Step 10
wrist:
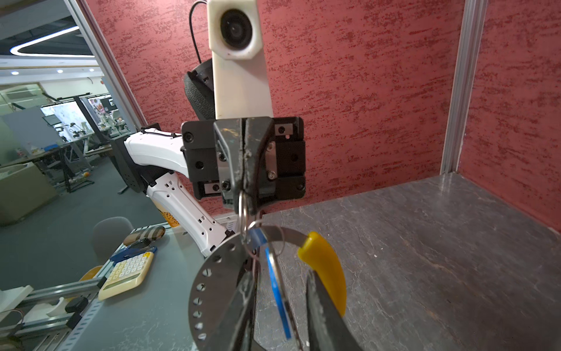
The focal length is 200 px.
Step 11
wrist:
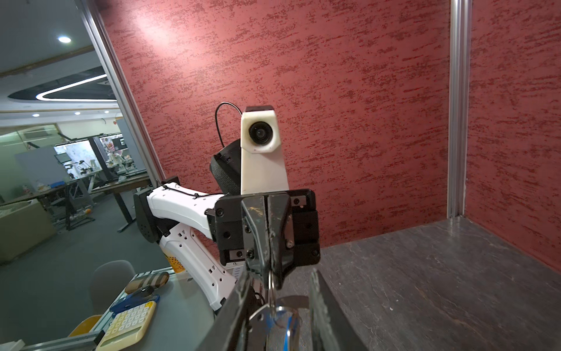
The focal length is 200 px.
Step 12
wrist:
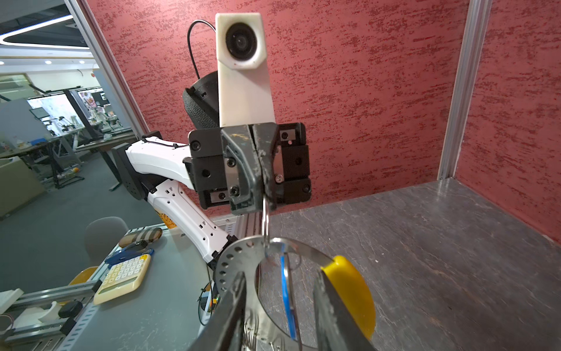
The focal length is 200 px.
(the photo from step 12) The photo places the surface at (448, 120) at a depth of 66.7 centimetres.
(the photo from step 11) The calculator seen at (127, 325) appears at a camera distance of 58.7 centimetres.
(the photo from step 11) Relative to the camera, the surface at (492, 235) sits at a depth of 59.3 centimetres.
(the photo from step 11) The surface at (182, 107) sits 63.7 centimetres from the camera.
